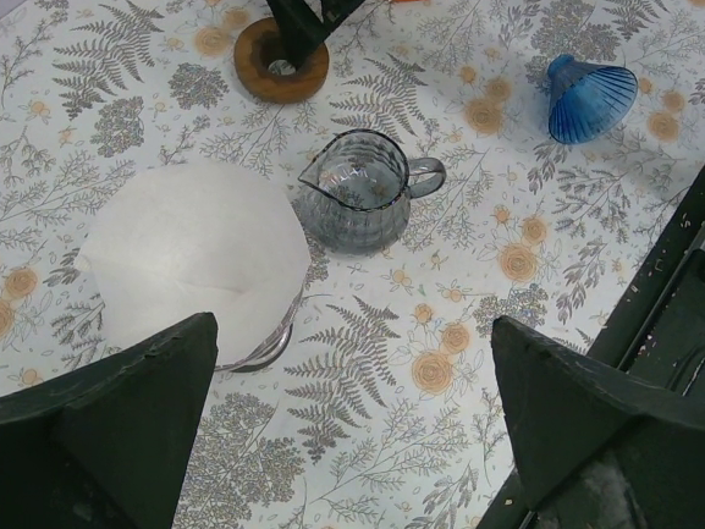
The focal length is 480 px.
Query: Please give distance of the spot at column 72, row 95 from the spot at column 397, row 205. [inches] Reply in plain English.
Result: Best guess: 14.4 inches.
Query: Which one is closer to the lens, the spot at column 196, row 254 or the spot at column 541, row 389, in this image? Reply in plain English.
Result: The closer one is the spot at column 541, row 389.
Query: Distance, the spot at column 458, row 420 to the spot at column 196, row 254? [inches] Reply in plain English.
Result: About 12.0 inches apart.
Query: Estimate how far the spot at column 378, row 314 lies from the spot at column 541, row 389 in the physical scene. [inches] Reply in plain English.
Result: Looks like 14.2 inches.
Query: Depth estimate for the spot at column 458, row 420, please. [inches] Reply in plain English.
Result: 17.6 inches from the camera.
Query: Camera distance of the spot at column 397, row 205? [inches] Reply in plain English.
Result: About 16.2 inches from the camera.
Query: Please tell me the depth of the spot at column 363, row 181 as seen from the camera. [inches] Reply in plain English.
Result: Roughly 19.7 inches.
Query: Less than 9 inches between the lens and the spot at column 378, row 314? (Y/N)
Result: N.
